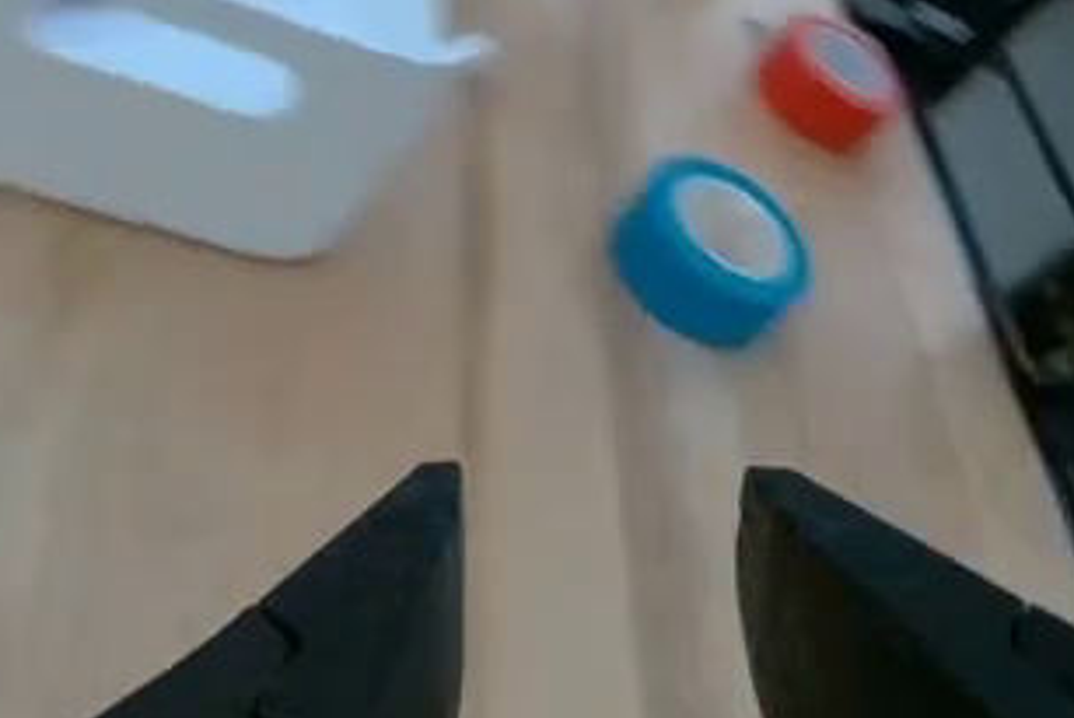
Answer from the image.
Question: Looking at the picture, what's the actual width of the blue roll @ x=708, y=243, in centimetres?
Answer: 5.7 cm.

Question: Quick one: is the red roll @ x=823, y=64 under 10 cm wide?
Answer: Yes.

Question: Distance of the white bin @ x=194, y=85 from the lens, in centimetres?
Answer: 26.1 cm.

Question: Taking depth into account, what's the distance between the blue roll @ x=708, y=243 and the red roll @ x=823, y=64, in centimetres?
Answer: 15.3 cm.

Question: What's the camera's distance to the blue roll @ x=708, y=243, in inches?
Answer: 14.3 in.

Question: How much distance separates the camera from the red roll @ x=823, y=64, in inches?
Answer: 18.6 in.

